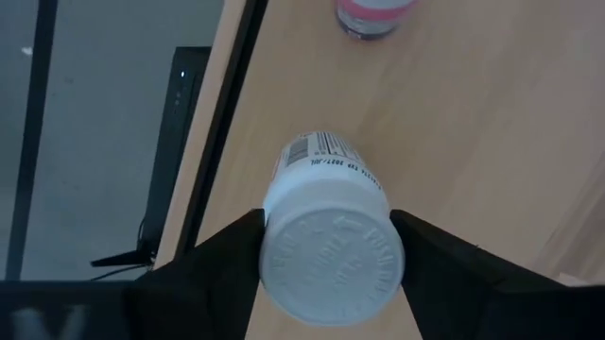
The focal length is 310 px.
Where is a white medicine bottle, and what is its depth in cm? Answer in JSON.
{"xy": [330, 255], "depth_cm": 8.6}
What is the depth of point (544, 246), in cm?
17.2
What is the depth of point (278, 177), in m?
0.113
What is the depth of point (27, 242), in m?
1.300
